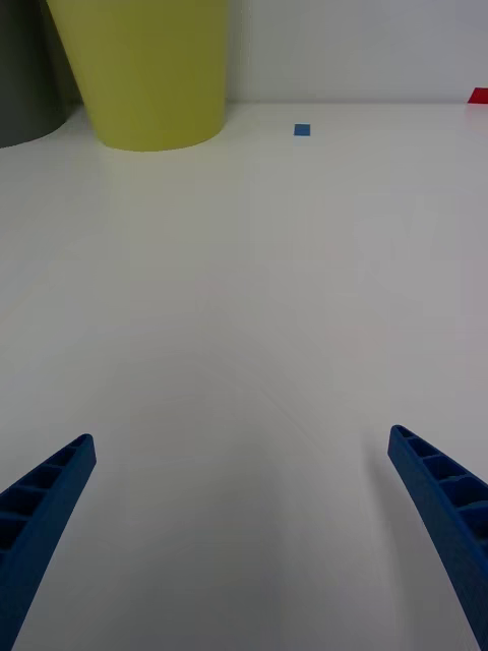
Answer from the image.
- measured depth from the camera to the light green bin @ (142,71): 37.9 centimeters.
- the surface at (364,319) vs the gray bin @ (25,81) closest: The surface at (364,319).
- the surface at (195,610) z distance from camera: 13.9 centimeters.
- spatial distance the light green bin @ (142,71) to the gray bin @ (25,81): 15.4 centimeters.
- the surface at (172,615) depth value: 13.8 centimeters.
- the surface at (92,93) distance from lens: 40.8 centimeters.
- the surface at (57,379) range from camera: 21.4 centimeters.
